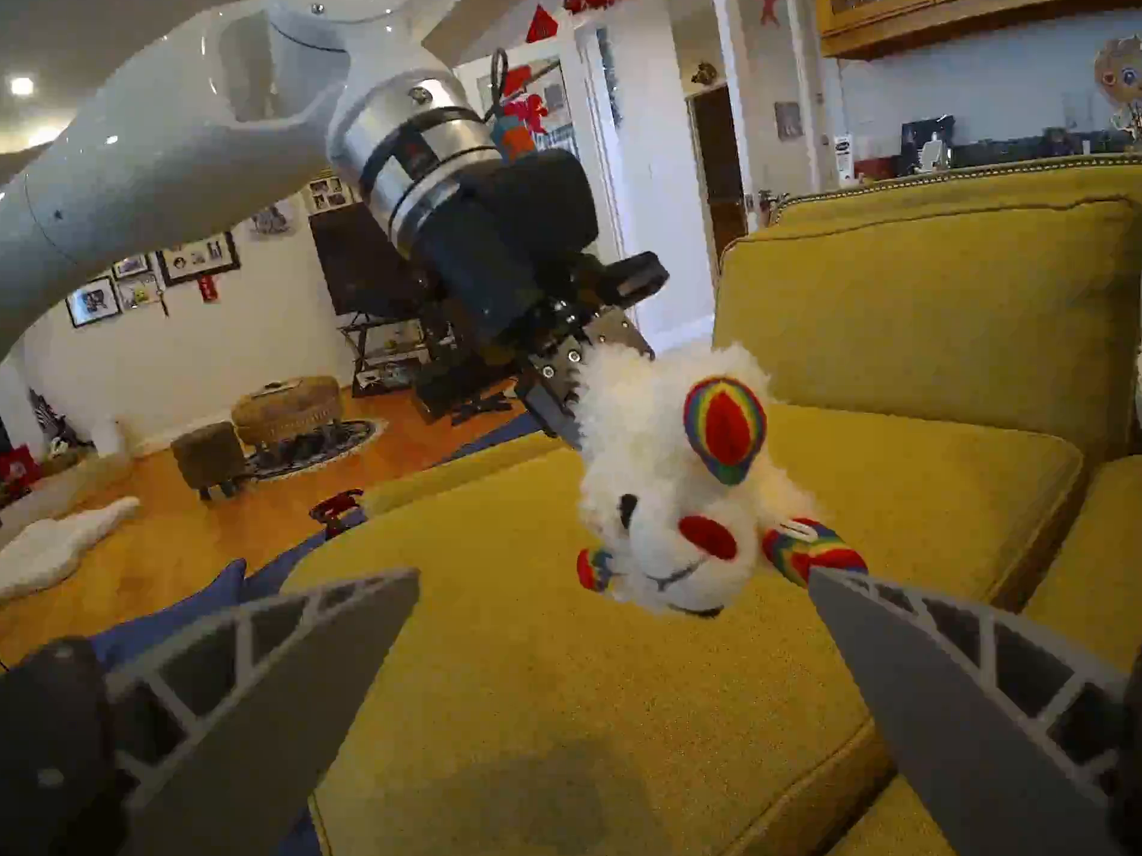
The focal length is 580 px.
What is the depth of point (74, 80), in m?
3.068
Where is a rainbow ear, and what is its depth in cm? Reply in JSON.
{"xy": [722, 413], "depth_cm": 15.7}
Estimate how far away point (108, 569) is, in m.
2.326
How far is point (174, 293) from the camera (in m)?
4.138
